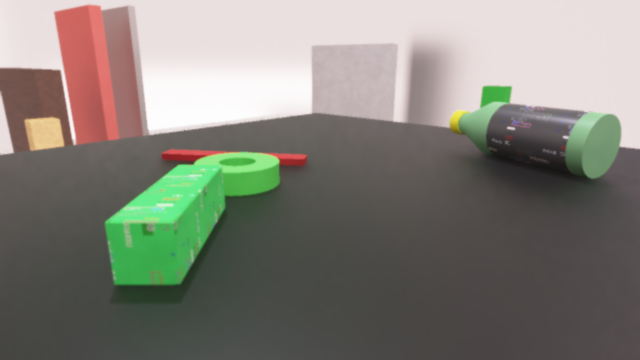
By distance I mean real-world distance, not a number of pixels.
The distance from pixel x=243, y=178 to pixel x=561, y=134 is 29 cm.
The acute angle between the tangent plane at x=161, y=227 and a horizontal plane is 88°.
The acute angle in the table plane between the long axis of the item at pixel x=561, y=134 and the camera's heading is 28°.
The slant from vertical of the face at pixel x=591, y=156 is 0°.
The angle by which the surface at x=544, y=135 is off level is 77°.
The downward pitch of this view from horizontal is 17°.
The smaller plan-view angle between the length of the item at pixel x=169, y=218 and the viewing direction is 2°.
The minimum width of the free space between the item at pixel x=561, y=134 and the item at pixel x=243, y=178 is 24 cm.
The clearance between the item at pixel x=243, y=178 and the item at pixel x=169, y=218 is 3 cm.
